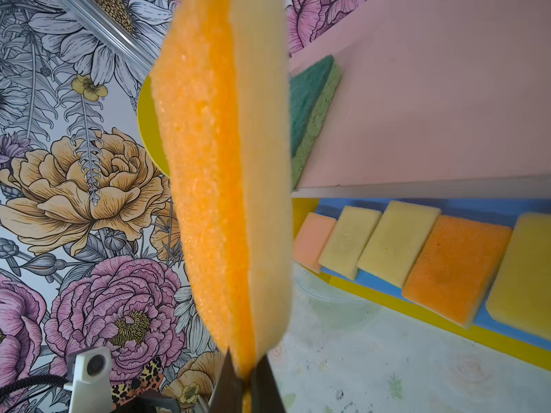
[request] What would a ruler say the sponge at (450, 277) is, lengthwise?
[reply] Roughly 11.5 cm.
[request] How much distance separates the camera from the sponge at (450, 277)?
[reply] That's 27.6 cm.
